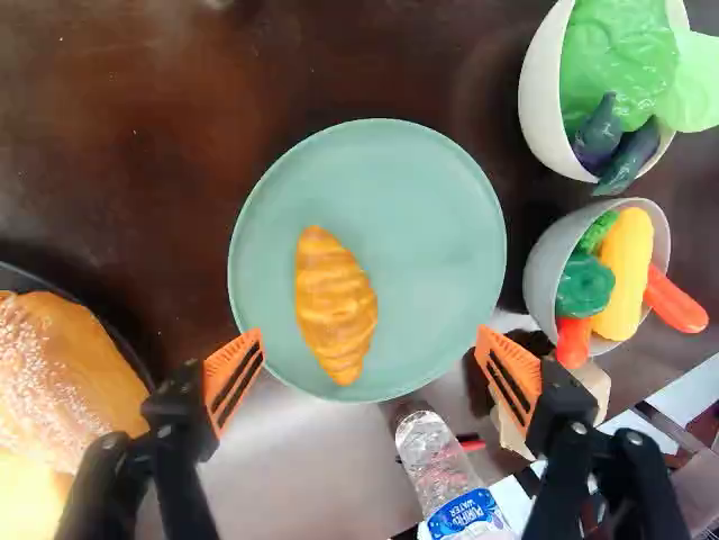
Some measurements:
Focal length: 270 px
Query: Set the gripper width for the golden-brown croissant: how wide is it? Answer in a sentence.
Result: The golden-brown croissant is approximately 63 millimeters in width.
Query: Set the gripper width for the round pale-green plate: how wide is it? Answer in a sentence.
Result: The round pale-green plate is approximately 250 millimeters in width.
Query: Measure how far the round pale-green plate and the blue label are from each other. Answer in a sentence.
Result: The actual distance between the round pale-green plate and the blue label is close to 243 millimeters.
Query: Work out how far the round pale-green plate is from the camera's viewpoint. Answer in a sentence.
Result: From the lens, the round pale-green plate is about 249 millimeters away.
